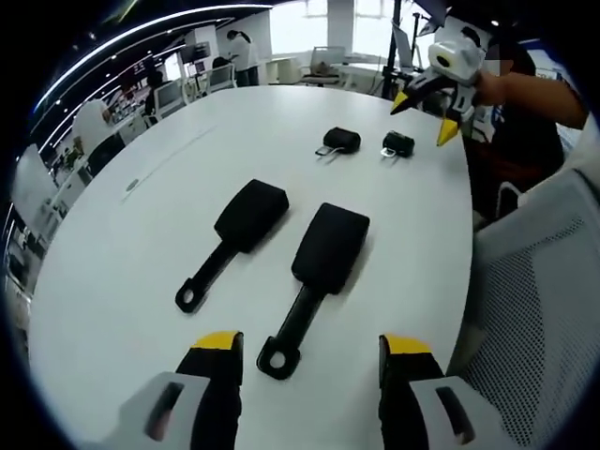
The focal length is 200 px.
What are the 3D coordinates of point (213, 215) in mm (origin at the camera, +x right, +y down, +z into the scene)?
(-115, -29, 218)

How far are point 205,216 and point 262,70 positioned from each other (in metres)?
3.65

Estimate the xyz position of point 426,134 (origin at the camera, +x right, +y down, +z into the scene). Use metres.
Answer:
(0.265, -0.236, 0.347)

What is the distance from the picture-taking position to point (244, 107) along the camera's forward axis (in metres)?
0.45

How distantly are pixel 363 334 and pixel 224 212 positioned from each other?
171 millimetres

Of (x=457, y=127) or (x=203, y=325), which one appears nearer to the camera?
(x=203, y=325)

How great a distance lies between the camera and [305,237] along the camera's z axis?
17.0cm

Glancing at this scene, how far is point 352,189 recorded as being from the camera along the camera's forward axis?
236mm

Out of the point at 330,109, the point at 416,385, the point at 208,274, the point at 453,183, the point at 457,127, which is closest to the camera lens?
the point at 416,385

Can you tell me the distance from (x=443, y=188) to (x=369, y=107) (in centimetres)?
33.2

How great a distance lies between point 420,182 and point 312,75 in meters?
2.82

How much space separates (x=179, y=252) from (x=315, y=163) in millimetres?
212

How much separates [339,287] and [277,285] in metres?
0.05

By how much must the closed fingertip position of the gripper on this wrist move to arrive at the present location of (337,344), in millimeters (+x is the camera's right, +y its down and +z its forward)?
(19, 25, 25)

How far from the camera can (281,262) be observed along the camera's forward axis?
0.600 ft

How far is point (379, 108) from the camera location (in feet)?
1.40

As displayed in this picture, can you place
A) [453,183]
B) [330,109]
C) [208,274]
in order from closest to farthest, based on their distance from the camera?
[208,274] → [453,183] → [330,109]

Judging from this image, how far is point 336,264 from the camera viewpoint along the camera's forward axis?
15.8 cm

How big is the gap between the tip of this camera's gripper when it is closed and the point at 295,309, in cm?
4.0

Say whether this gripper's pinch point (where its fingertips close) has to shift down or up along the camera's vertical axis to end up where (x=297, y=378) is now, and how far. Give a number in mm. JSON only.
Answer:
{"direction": "down", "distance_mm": 48}

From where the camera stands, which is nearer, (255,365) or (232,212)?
(255,365)

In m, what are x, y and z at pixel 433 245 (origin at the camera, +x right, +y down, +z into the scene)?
(0.137, 0.007, 0.189)

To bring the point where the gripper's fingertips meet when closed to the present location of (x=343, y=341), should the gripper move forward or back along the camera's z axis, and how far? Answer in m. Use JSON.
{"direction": "forward", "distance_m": 0.026}

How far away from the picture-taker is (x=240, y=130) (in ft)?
1.15

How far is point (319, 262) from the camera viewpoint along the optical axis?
0.520 feet

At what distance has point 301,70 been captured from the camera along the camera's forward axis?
2497mm

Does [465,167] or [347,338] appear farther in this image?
[465,167]
